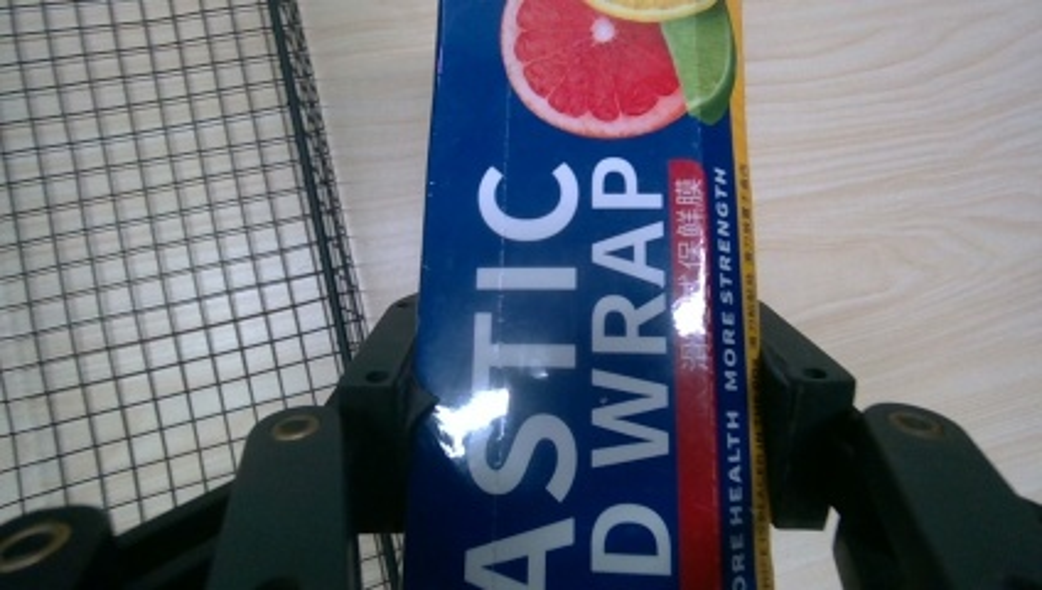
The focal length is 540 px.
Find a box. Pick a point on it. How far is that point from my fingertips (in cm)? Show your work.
Where the fingertips would meet: at (566, 330), depth ≈ 11.4 cm
Box: at (583, 296), depth ≈ 7.5 cm
Forward = object depth − fingertip depth = 7.5 − 11.4 = -3.9 cm
Right of the fingertips ≈ -0.1 cm
Down from the fingertips ≈ -0.7 cm
Total distance = √(forward² + right² + down²) = √((-3.9)² + (-0.1)² + (-0.7)²) = 4.0 cm
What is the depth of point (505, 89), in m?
0.082
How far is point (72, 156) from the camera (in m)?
0.231
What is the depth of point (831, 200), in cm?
28.5
